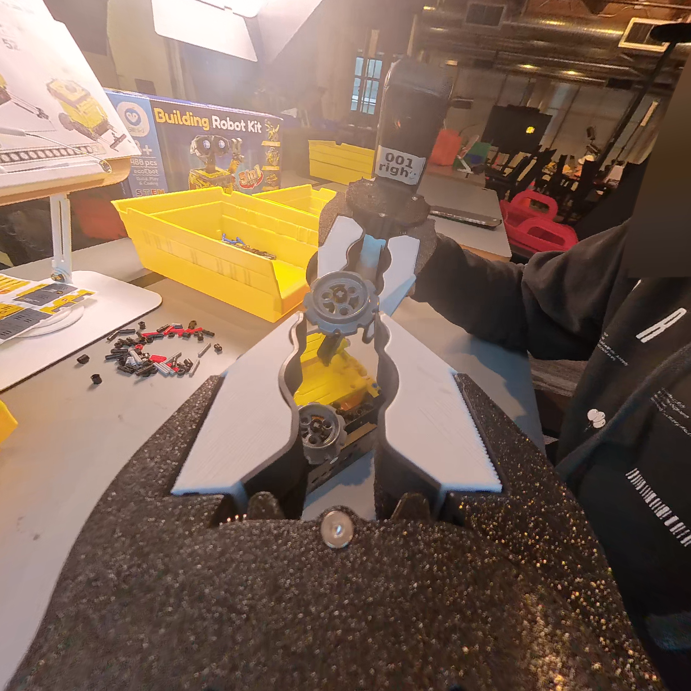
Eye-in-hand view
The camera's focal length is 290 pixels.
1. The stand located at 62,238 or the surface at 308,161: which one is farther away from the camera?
the surface at 308,161
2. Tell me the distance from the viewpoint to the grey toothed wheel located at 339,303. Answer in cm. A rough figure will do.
approx. 15 cm
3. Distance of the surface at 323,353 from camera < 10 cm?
no
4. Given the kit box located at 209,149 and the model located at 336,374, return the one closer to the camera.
the model
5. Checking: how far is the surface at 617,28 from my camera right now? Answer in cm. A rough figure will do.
approx. 411 cm
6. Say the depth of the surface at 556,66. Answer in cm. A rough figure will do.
approx. 458 cm
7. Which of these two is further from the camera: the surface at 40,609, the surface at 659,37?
the surface at 659,37
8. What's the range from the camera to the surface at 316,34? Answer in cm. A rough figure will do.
approx. 55 cm
